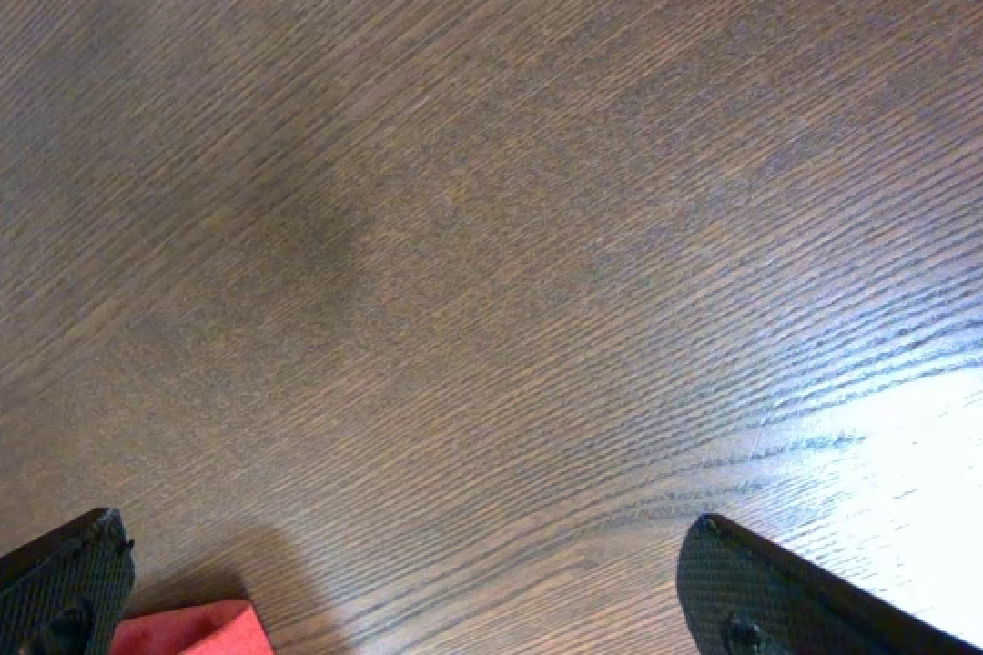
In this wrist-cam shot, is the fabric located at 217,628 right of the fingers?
no
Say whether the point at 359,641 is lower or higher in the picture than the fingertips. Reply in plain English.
In the picture, the point at 359,641 appears lower than the fingertips.
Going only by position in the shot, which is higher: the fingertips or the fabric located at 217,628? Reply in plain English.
In the shot, the fingertips appear higher than the fabric located at 217,628.
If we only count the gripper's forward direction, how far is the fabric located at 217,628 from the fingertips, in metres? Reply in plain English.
Depth-wise, along the approach, the fabric located at 217,628 lies in front of the fingers by 0.094 metres.
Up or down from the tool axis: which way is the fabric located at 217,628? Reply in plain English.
For pointing at the fabric located at 217,628, the required vertical shift in the gripper's frame is down.
